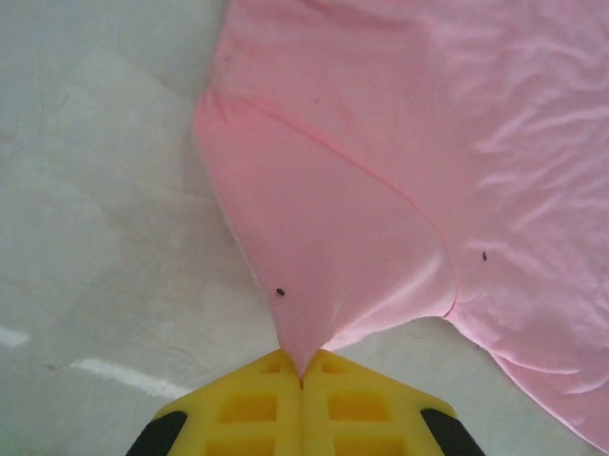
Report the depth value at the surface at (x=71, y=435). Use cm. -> 18.9 cm
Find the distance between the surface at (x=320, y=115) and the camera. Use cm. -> 22.6 cm
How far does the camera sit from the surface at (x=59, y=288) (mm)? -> 186 mm
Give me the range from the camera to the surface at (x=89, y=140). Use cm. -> 18.9 cm
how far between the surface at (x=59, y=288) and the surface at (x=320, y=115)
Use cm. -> 17.1 cm
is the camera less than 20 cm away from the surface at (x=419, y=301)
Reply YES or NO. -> NO
